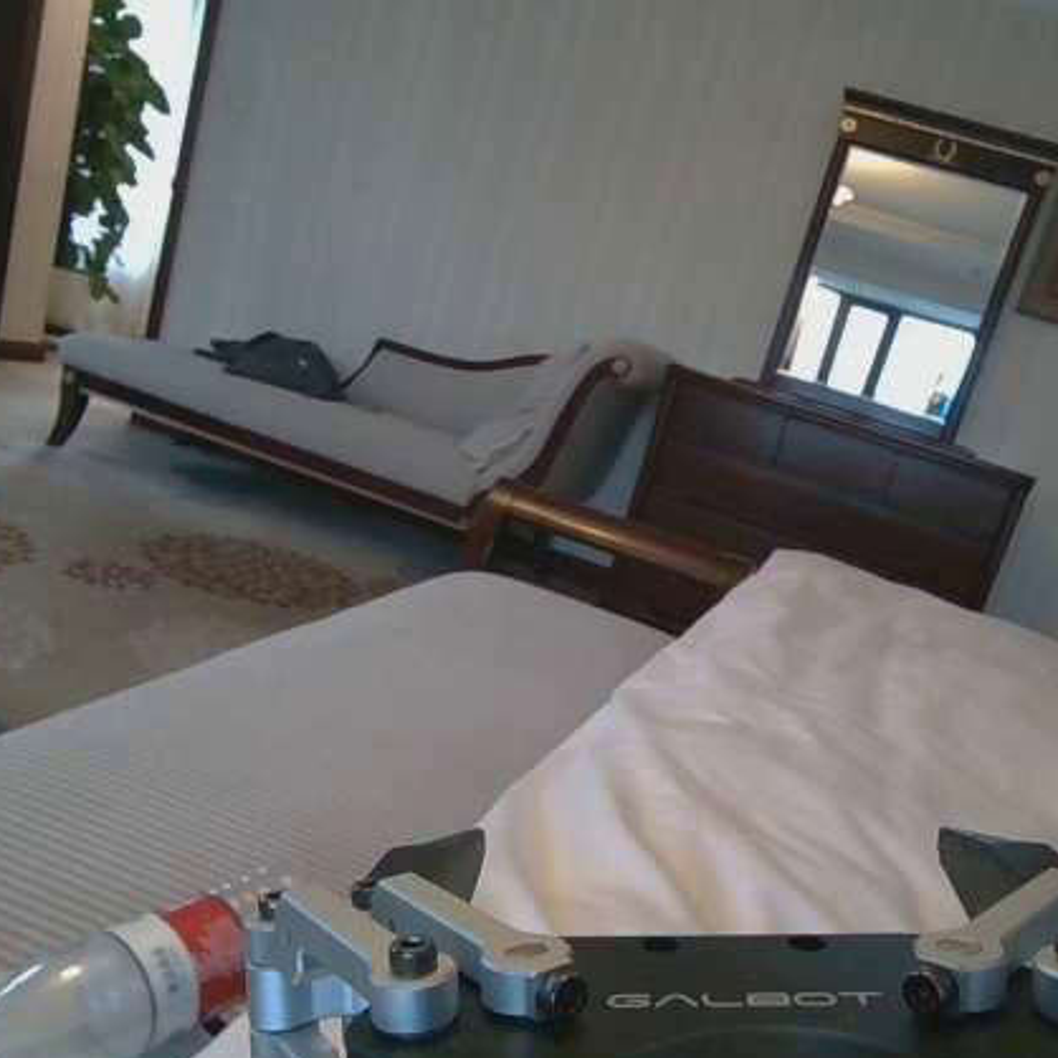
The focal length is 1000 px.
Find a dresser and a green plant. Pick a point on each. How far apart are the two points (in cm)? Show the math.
Dresser: pixel (753, 469), depth ~ 301.9 cm
Green plant: pixel (117, 87), depth ~ 434.5 cm
Difference across the image ~ 325.4 cm
Depth difference = 434.5 - 301.9 = 132.6 cm
Total distance = sqrt(difference across the image**2 + depth difference**2) = sqrt(325.4**2 + 132.6**2) = 351.4 cm
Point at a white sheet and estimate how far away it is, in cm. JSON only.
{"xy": [765, 783], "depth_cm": 61.0}
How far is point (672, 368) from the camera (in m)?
3.022
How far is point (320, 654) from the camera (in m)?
1.078
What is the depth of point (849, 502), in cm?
298.0
